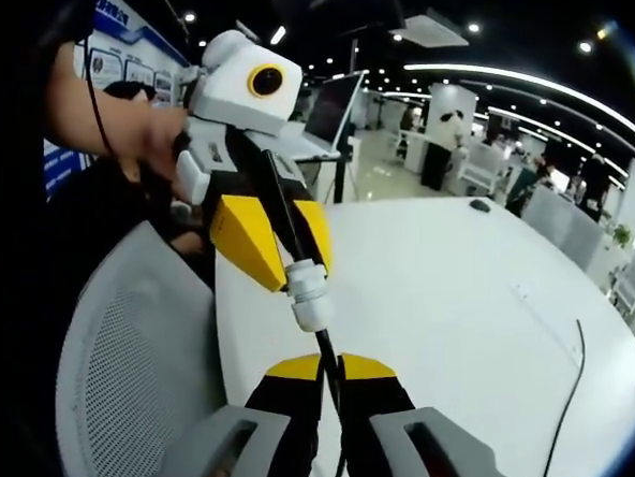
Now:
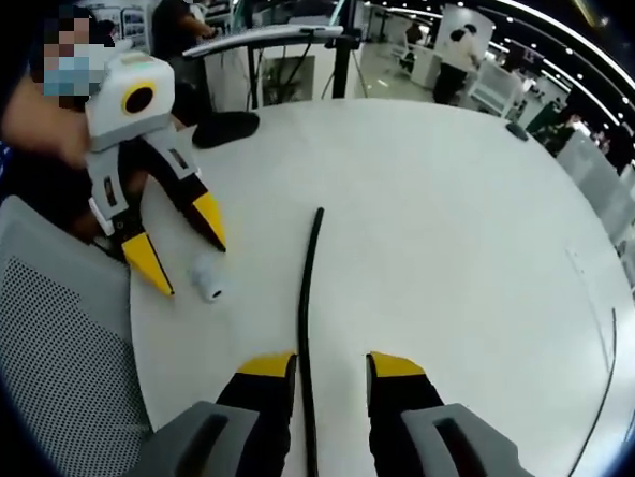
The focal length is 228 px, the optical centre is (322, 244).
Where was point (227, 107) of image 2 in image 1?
hidden
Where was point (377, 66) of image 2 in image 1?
[375, 154]
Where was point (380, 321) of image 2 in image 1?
[358, 320]
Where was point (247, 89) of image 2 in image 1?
hidden
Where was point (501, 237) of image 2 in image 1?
[440, 283]
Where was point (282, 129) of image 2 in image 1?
hidden
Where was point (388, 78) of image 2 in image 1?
[385, 166]
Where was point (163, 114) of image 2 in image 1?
moved
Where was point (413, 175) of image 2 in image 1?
[382, 253]
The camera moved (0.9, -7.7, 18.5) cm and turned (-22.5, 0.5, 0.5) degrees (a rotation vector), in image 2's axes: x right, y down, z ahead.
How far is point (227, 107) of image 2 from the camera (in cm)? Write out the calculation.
Same point in image 1: hidden, so can't triangulate
Depth ~ 127.5 cm
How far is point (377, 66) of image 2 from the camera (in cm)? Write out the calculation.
Same point in image 1: (375, 154)
Lens distortion: too large to triangulate
Depth ~ 323.2 cm
